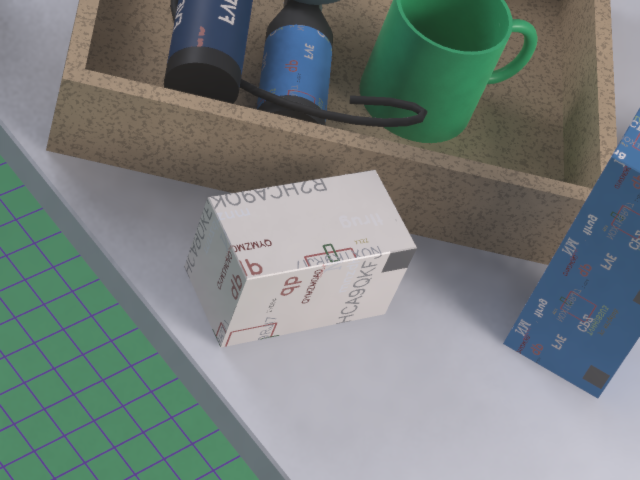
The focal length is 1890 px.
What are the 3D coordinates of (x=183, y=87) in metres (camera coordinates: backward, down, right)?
(-1.319, -0.107, -0.095)

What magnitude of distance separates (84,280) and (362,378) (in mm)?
842

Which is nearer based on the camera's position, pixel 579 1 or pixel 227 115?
pixel 227 115

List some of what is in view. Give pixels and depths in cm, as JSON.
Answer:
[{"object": "bottle", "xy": [297, 60], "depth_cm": 137.3}, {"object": "box", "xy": [298, 256], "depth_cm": 122.6}]

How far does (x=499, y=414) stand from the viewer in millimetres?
1288

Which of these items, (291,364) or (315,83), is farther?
(315,83)

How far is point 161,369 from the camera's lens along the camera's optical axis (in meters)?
2.02

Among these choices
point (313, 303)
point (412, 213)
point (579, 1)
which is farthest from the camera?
point (579, 1)

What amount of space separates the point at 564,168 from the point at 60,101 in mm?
399

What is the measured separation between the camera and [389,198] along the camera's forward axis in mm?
1279

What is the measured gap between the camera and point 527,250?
1.38 m

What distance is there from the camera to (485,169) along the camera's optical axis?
1.32m

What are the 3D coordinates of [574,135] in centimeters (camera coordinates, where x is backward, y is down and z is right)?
(-144.0, -8.0, 19.4)

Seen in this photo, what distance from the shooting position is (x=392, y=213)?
127.2 cm

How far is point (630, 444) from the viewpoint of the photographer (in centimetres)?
130.2

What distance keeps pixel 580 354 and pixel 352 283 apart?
169 mm

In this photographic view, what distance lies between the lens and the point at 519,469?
1264 mm

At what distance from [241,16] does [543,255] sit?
0.28m
